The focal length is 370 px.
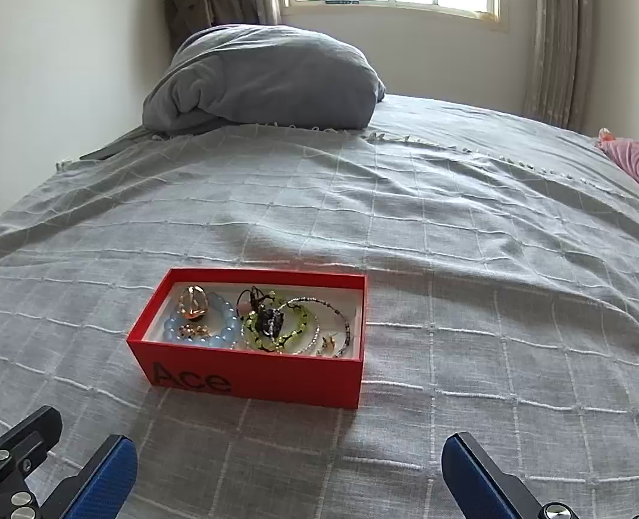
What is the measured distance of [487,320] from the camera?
1.101 ft

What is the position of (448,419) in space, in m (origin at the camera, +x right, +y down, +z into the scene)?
(0.103, 0.119, 0.252)

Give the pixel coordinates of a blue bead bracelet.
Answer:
(199, 330)

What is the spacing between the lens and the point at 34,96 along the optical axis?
1.12 metres

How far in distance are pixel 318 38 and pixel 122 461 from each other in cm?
104.4

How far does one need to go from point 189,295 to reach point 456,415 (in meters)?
0.24

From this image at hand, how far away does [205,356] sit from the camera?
243 millimetres

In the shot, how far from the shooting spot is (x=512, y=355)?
11.83 inches

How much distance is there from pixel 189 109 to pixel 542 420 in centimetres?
90.7

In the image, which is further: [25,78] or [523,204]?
[25,78]

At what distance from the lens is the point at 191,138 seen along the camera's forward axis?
2.586ft

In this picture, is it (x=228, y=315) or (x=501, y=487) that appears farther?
(x=228, y=315)

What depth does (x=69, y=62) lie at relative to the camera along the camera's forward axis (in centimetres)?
125.9

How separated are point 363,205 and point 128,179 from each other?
0.46m

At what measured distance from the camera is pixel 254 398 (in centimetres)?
26.8

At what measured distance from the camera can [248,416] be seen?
255 mm

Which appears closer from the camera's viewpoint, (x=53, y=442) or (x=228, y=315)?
(x=53, y=442)

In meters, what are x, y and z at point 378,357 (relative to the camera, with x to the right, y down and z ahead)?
(0.051, 0.083, 0.304)

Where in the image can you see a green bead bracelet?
(282, 340)
